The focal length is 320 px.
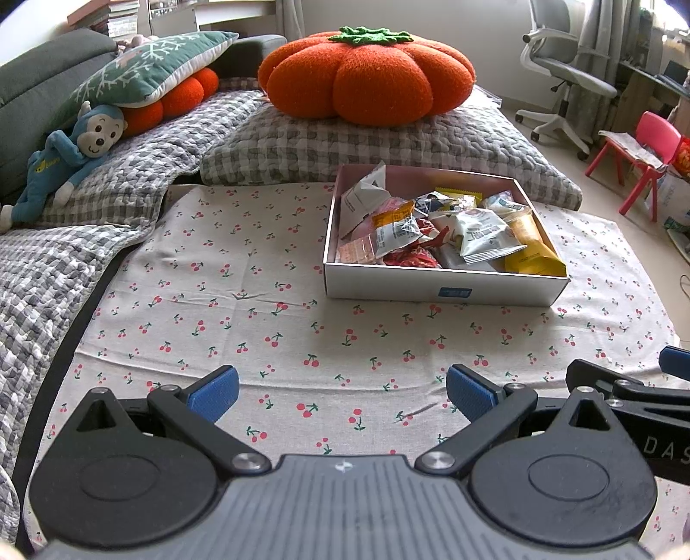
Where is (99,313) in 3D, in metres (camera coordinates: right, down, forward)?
(-0.293, 0.025, 0.308)

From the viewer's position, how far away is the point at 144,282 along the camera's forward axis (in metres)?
0.346

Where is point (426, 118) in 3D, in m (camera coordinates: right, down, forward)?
(0.139, -0.286, 0.458)

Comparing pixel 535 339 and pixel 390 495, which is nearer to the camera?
pixel 390 495

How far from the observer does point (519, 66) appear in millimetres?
1553

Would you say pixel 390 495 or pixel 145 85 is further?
pixel 145 85

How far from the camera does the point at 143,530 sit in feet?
0.113

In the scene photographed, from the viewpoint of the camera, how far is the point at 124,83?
41.3 cm

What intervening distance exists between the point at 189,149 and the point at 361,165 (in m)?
0.323

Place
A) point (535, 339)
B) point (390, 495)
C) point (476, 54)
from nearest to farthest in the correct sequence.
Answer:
1. point (390, 495)
2. point (535, 339)
3. point (476, 54)

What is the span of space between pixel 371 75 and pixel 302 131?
14.0 cm

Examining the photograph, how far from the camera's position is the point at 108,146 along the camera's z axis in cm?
45.5

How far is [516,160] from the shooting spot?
1.381 feet

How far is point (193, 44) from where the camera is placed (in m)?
0.506

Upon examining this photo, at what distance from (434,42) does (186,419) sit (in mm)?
638

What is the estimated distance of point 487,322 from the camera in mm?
293

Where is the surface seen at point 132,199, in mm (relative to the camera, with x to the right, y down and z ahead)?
(-312, -139, 391)

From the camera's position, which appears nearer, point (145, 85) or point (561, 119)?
point (145, 85)

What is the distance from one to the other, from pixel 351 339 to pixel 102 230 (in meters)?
0.377

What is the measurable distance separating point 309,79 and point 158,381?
16.68 inches

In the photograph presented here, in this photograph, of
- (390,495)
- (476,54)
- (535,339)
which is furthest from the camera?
(476,54)

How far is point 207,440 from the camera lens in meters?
0.065

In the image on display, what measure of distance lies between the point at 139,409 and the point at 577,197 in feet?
2.024
